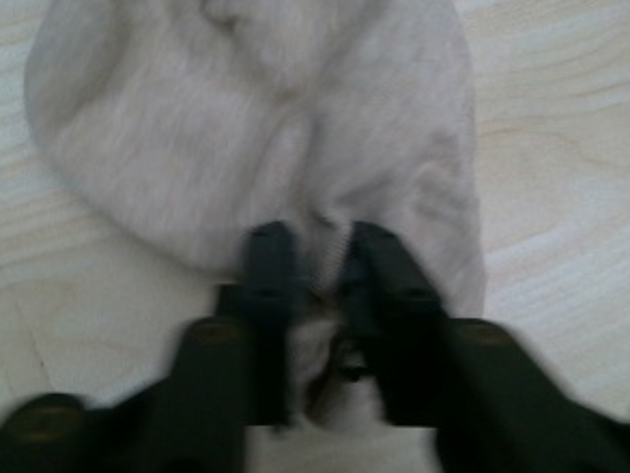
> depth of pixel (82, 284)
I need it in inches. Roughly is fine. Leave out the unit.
4
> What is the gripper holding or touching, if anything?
It seems to be pinching some fabric.
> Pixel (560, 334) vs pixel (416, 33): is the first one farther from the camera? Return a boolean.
True
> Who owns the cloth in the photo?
The photo can't tell me that.
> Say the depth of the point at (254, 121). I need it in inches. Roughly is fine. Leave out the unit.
4
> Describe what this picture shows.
A black two-fingered gripper is over a crumpled, soft, greyish-beige fabric item lying on a pale wood-grain surface.
